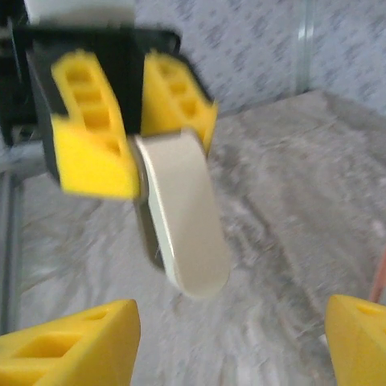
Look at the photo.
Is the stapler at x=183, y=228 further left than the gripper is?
Yes
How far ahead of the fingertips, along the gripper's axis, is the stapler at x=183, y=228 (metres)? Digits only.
0.030
